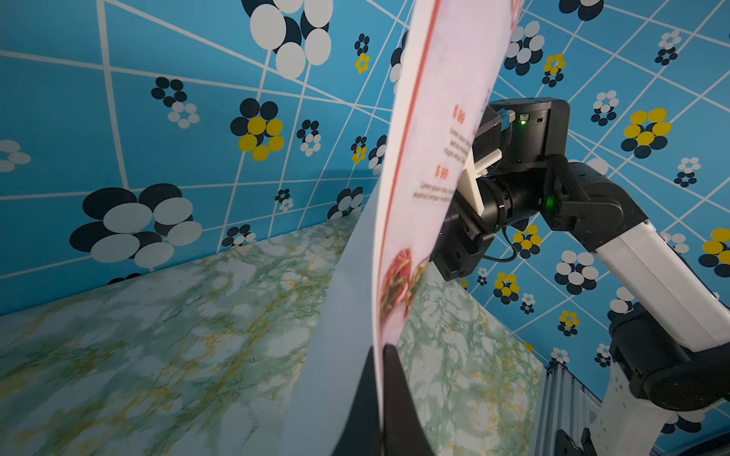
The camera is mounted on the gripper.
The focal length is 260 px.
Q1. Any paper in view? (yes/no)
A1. yes

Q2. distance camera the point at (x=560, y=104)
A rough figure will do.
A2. 24 cm

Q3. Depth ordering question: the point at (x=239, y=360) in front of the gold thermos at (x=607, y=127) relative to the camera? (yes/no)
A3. gold thermos not visible

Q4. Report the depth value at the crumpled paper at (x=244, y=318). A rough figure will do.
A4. can't see any crumpled paper

